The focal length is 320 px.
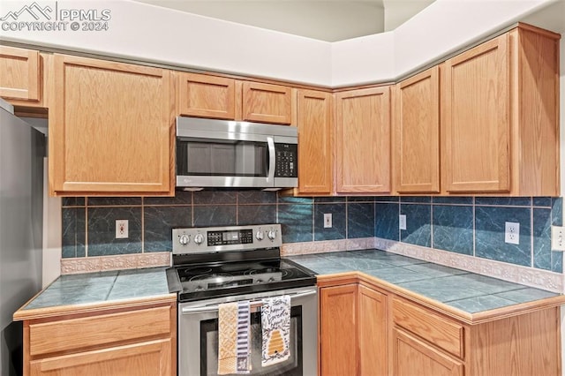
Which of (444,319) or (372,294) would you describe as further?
(372,294)

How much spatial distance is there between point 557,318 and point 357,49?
1.84 meters

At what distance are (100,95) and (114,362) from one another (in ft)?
4.34

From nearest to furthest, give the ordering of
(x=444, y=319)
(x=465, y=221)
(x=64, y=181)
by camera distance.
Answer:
(x=444, y=319), (x=64, y=181), (x=465, y=221)

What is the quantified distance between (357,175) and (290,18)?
133 centimetres

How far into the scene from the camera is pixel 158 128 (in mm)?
1785

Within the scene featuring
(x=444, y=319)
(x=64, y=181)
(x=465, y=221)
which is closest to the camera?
(x=444, y=319)

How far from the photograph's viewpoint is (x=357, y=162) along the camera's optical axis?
216 centimetres

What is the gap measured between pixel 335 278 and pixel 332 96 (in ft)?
4.00

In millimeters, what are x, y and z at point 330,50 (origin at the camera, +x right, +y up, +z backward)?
(331, 944, -2176)

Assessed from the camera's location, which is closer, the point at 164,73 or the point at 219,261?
the point at 164,73

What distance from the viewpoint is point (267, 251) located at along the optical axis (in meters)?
2.31

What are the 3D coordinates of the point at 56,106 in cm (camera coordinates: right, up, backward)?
(-114, 41, -160)

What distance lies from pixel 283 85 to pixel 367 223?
1.34 meters

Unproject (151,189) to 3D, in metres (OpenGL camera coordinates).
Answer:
(-0.74, -0.01, -1.77)

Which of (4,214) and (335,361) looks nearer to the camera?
(4,214)

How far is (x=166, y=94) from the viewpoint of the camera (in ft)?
5.90

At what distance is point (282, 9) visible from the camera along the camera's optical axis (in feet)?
7.85

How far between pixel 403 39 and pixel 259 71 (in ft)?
3.04

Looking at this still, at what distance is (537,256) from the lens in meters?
1.56

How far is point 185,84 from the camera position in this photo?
184 cm

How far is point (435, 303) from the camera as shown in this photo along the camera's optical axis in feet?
4.57

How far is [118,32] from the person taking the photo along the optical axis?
1.70 meters
